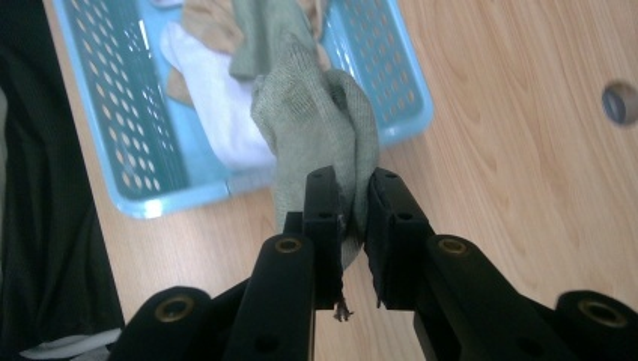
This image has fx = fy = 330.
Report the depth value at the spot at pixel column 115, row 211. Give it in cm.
Somewhere near 26.4 cm.
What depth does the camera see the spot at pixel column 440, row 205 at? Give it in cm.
Roughly 30.3 cm from the viewpoint.
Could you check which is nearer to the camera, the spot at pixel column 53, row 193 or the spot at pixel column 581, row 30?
I'd say the spot at pixel column 53, row 193.
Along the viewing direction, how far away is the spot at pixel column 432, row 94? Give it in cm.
The camera is 31.4 cm from the spot at pixel column 432, row 94.
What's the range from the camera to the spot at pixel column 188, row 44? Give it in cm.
That's 26.6 cm.
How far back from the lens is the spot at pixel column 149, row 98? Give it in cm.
I'd estimate 27.5 cm.
